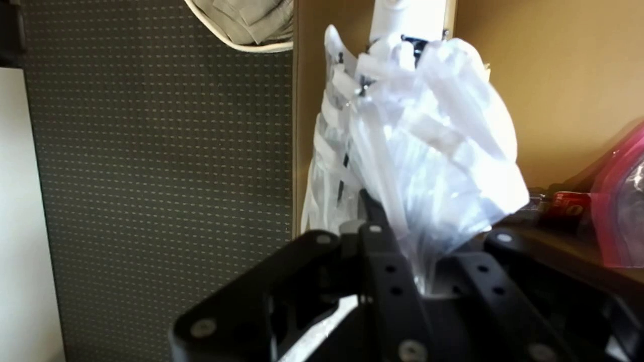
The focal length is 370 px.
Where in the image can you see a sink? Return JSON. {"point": null}
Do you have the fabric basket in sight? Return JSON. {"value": true}
